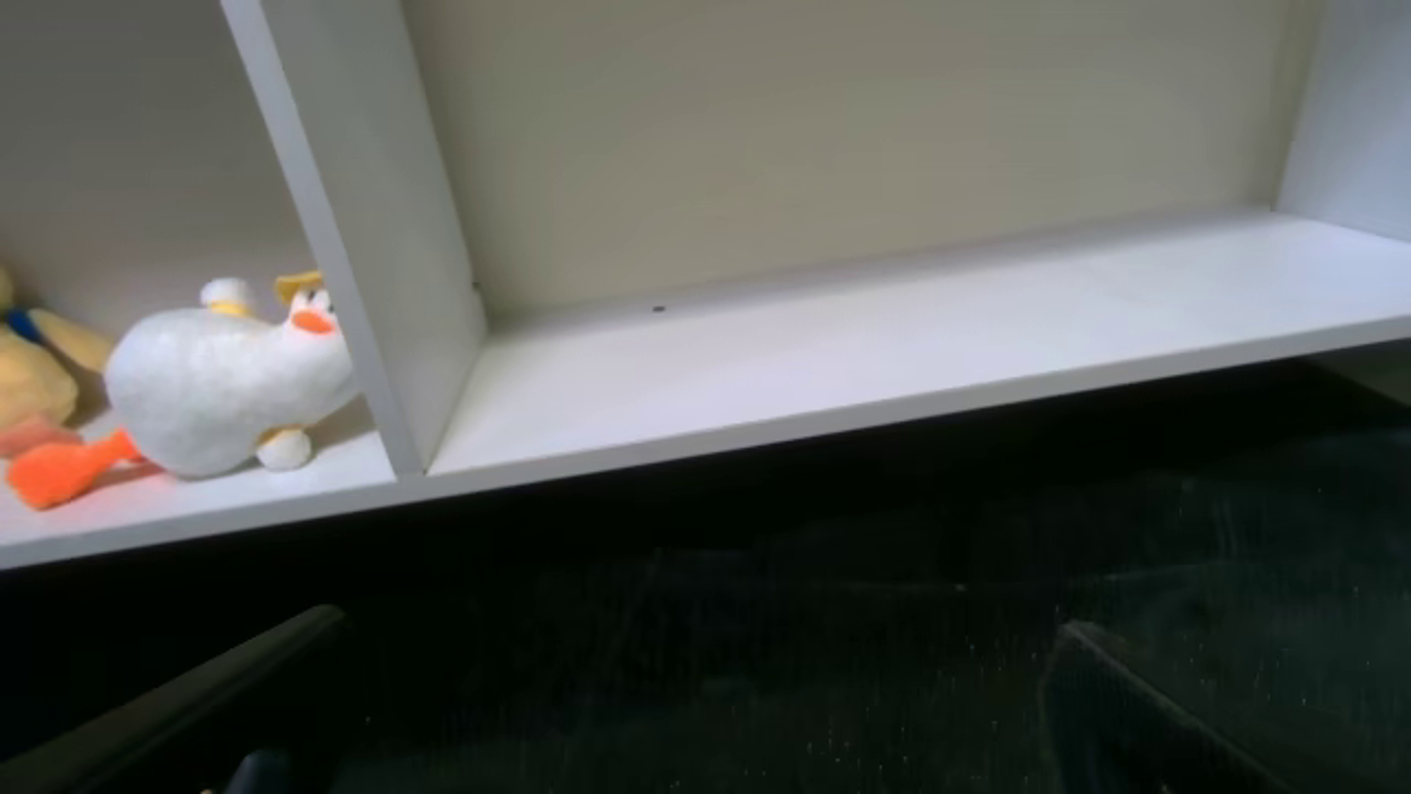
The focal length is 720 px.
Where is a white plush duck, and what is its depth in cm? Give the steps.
Position in the image: (223, 378)
Edge pixels: (162, 313), (188, 474)
Size in pixels = √((188 − 162)² + (474 − 313)²) = 163 px
True size ≈ 7.0 cm
Distance from the camera = focal length × true size / size in pixels = 720 × 7.0 / 163 = 30.9 cm
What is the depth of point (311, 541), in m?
0.403
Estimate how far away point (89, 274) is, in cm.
41.1
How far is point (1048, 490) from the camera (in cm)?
35.7
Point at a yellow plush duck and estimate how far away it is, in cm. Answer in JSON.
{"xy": [36, 382], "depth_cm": 36.7}
